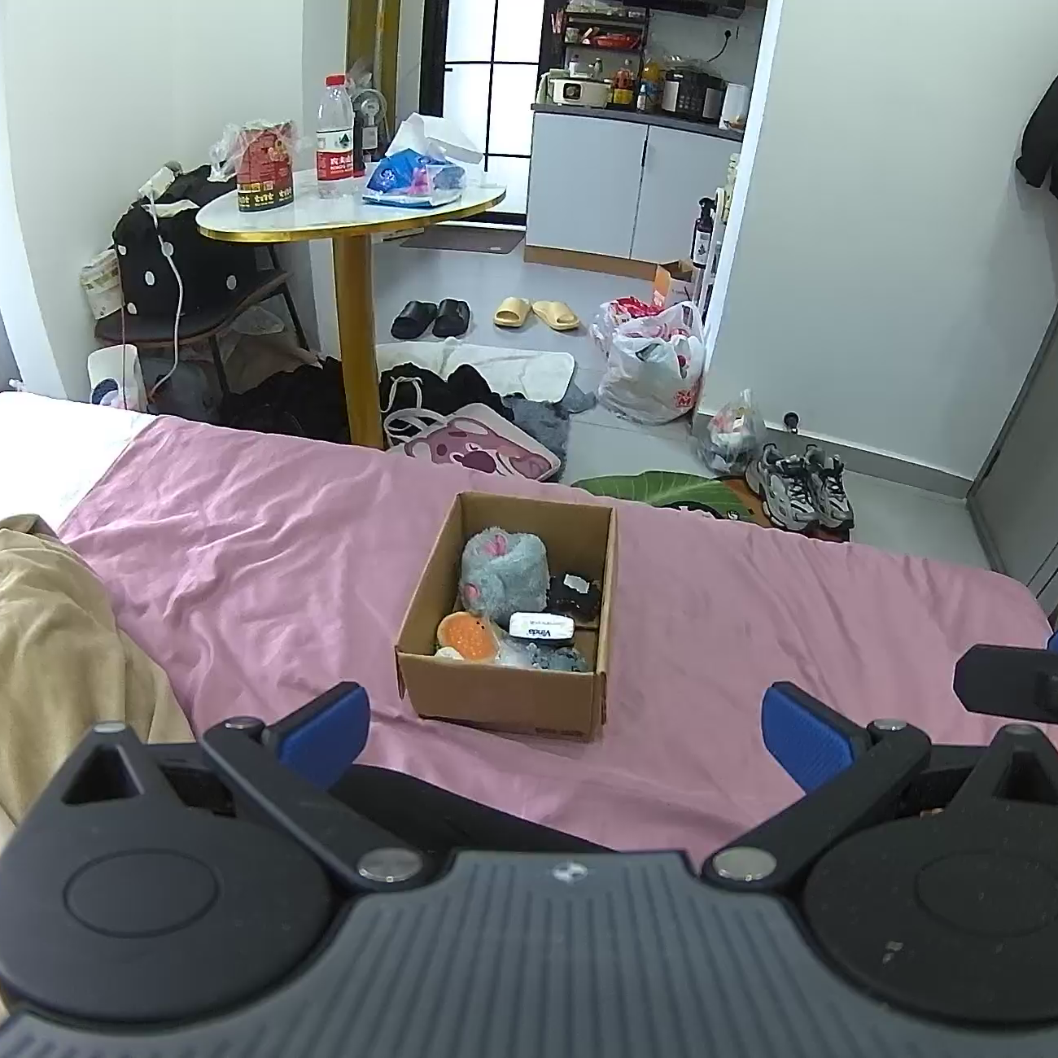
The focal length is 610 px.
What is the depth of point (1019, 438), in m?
1.343
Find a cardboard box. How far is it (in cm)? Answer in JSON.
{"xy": [504, 701], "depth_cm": 44.4}
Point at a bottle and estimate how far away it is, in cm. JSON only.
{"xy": [333, 131], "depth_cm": 76.1}
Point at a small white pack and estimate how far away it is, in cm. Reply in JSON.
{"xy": [540, 627], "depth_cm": 49.3}
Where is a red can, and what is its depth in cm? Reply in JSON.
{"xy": [262, 168], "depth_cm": 74.0}
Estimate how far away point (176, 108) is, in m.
1.076
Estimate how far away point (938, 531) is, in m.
1.488
